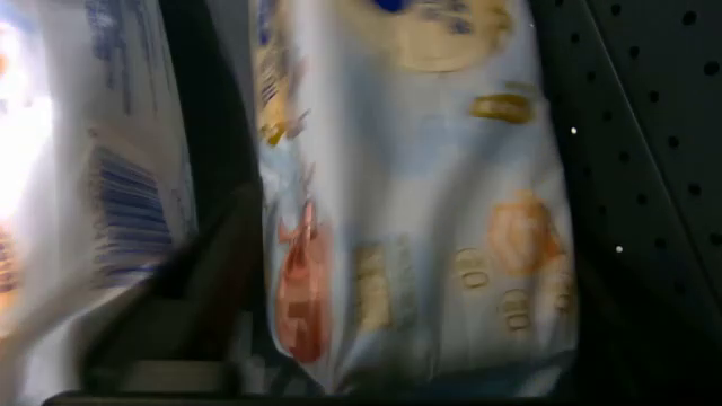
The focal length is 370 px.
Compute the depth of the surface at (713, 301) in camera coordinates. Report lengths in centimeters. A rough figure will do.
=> ~18 centimeters
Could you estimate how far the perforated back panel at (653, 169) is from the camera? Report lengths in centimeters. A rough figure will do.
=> ~19 centimeters
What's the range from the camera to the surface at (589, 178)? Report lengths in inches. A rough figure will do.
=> ~9 inches
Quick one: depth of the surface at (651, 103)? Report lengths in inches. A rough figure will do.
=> ~7 inches
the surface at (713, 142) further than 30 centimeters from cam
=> no
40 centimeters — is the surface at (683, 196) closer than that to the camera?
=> yes
